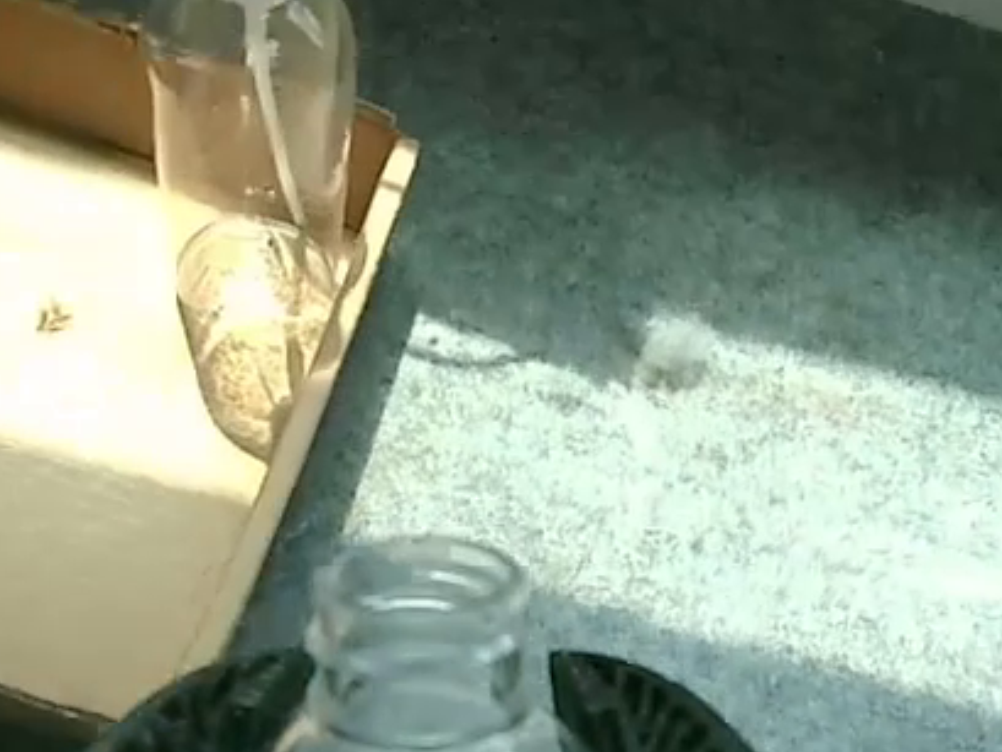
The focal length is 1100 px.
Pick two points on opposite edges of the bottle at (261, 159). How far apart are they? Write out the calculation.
True span ≈ 4.1 cm
Opposite edges: (155, 159), (346, 159)
Span in the image = 346 - 155 = 191 px
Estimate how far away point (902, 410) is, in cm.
31.0
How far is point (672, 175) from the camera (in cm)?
33.1
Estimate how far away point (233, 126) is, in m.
0.217
